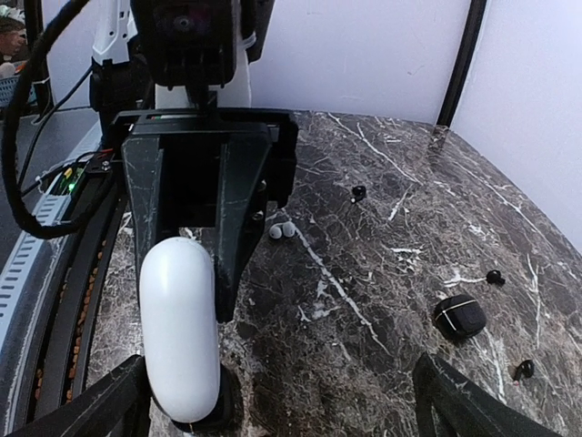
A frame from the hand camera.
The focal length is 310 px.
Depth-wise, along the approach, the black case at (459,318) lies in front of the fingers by 11.7 cm.
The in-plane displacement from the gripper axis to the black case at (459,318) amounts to 15.9 cm right and 9.7 cm down.
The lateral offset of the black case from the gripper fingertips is 15.9 cm right.
